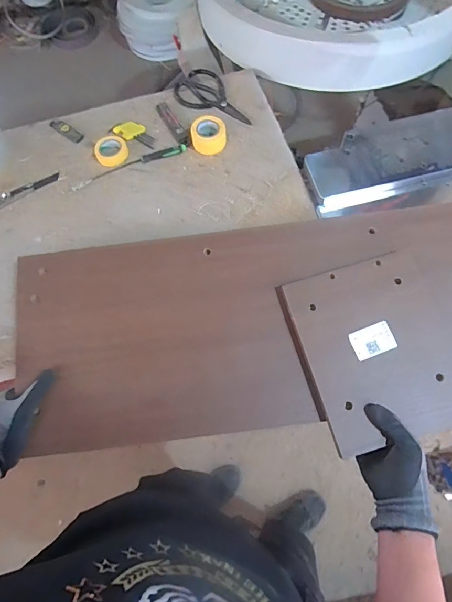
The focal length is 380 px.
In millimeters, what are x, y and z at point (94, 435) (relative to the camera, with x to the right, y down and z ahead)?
(-186, 191, 532)

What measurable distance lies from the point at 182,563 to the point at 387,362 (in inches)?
14.23

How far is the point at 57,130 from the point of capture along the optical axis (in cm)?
77.7

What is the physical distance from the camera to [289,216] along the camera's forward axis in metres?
0.690

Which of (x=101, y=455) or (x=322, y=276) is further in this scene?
(x=101, y=455)

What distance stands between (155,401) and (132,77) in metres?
2.180

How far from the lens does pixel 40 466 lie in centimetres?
138.7

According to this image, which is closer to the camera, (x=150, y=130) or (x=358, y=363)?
(x=358, y=363)

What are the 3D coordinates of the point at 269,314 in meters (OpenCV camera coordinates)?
(0.066, 0.020, 0.577)

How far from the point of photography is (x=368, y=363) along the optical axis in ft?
1.747

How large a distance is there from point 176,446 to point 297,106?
1754mm

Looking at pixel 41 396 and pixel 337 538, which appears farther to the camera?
pixel 337 538

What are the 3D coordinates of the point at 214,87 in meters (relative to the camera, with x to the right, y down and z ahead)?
(-0.025, -0.450, 0.795)

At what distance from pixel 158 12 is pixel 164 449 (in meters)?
2.202

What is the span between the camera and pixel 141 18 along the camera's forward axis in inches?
79.07

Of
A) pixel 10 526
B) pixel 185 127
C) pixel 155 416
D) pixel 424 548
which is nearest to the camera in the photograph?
pixel 424 548

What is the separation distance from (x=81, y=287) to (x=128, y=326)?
9.9 cm

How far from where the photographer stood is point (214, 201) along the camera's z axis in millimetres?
705

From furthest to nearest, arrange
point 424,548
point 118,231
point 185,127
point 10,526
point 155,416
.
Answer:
point 10,526 > point 185,127 > point 118,231 > point 155,416 > point 424,548

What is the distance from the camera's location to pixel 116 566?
298 millimetres

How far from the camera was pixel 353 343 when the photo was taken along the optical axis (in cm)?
54.2

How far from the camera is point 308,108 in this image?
194.8cm

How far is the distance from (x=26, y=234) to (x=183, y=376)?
0.412 m
